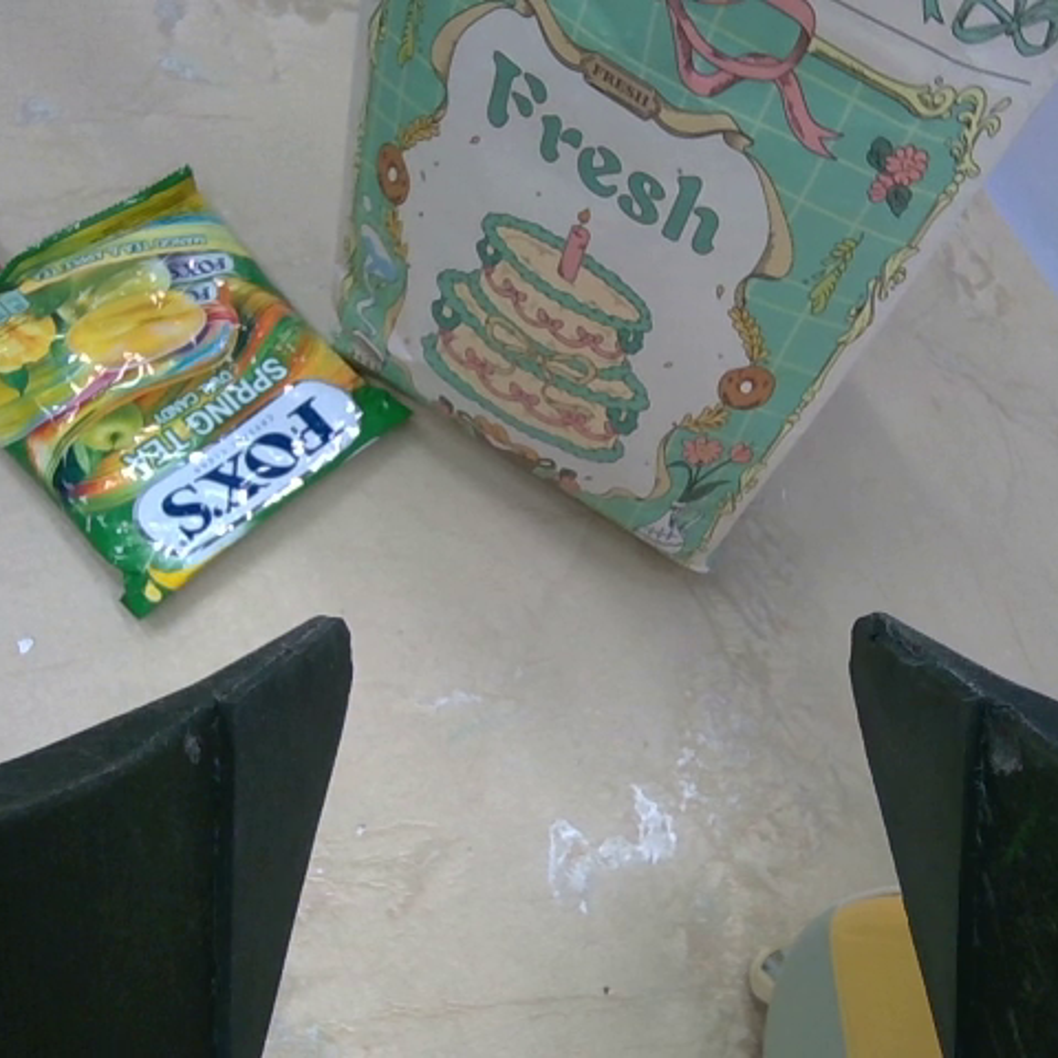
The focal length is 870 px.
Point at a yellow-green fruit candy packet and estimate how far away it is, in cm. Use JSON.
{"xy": [133, 358], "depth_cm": 34.6}
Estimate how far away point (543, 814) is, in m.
0.360
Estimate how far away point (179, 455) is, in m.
0.344
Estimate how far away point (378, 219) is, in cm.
32.3
